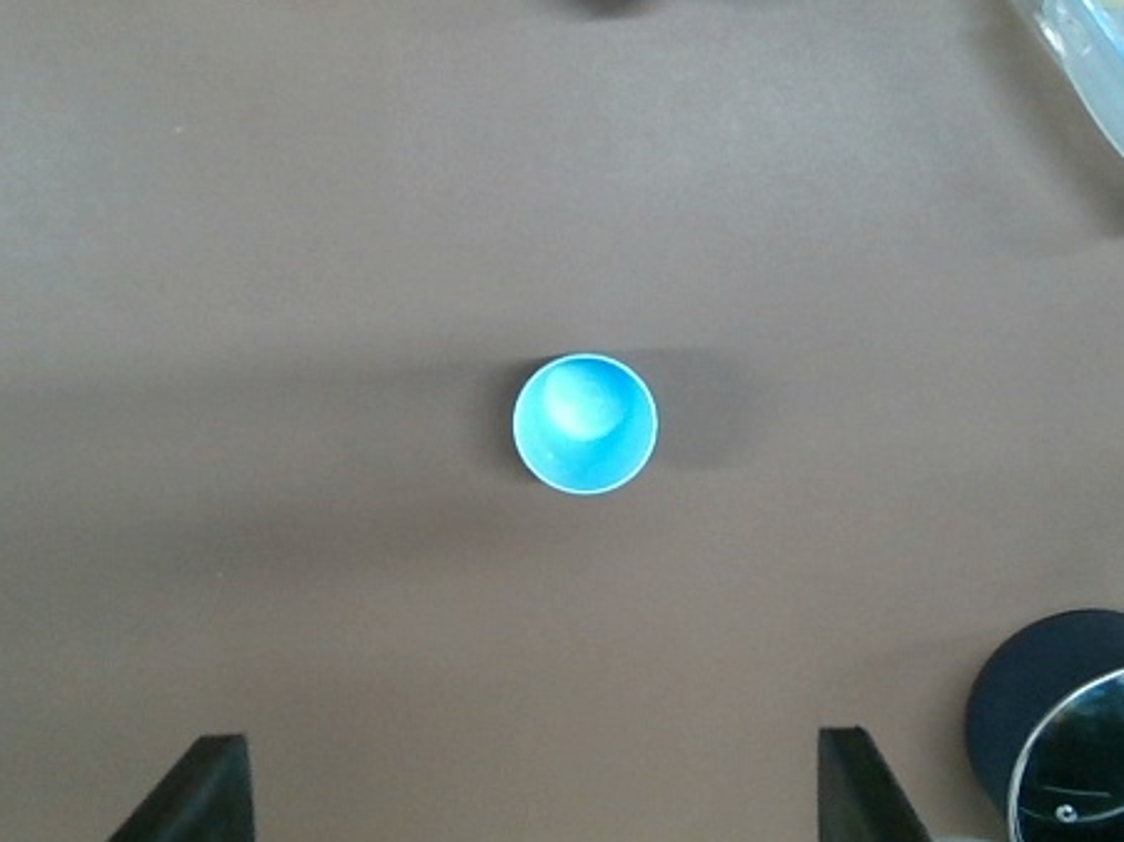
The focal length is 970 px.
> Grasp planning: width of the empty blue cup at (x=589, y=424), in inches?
About 3.4 in.
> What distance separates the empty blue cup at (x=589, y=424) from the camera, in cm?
About 59.7 cm.
